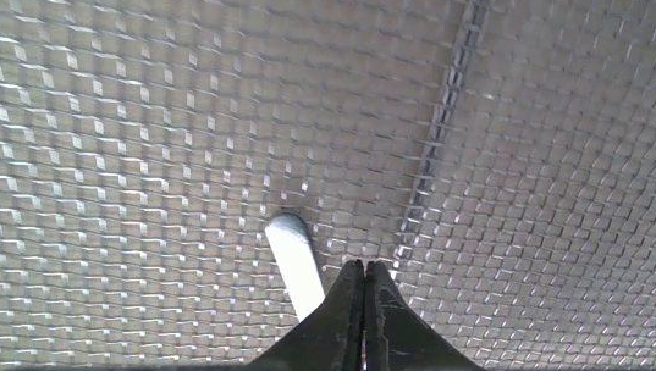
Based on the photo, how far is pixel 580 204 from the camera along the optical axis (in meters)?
0.155

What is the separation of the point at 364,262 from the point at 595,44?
87 millimetres

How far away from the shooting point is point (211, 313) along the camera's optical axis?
166 mm

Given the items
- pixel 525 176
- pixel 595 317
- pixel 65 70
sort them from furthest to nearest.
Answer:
pixel 595 317, pixel 525 176, pixel 65 70

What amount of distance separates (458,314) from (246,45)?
0.364 feet

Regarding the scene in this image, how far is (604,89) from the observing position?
137 millimetres

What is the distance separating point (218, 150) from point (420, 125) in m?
0.053

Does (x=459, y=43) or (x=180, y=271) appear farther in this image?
(x=180, y=271)

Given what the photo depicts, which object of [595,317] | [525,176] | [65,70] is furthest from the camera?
[595,317]

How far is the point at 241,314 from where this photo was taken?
0.550 ft

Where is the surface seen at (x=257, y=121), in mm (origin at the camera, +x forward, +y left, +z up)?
(135, 18, 16)

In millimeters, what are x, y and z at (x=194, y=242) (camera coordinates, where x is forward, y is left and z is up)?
(152, 38, -16)

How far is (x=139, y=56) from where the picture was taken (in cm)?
12.6

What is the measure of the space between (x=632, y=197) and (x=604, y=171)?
0.016m

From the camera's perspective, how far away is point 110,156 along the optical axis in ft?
0.451

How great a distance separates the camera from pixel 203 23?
12.3cm

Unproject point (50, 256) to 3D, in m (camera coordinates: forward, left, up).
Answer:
(0.151, 0.077, -0.020)

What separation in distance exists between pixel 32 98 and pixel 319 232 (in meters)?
0.079

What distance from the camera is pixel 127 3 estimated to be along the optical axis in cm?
12.0

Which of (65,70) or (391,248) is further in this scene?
(391,248)

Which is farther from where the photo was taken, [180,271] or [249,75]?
[180,271]

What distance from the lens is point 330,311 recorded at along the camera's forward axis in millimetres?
103

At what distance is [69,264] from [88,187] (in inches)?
1.06
